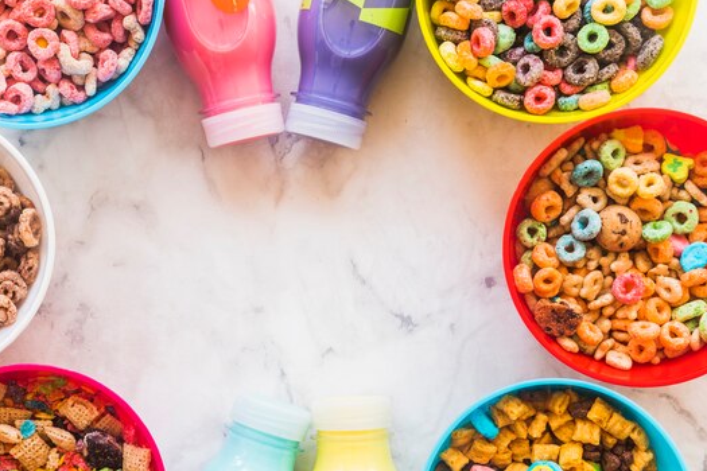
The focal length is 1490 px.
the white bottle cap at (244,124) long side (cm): 4
